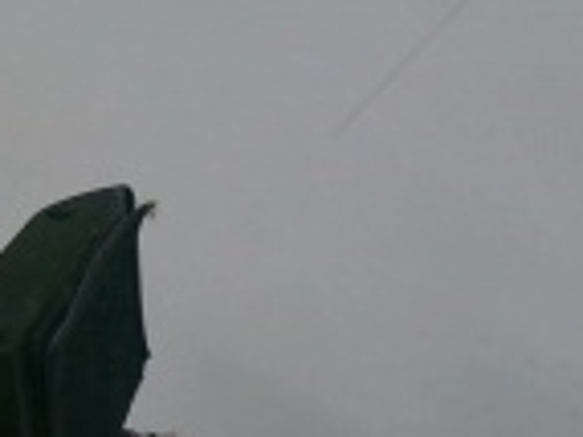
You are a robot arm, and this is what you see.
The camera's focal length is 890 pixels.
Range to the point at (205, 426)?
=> 175 millimeters.
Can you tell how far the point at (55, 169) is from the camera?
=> 237 millimeters.
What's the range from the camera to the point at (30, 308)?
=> 76 millimeters.
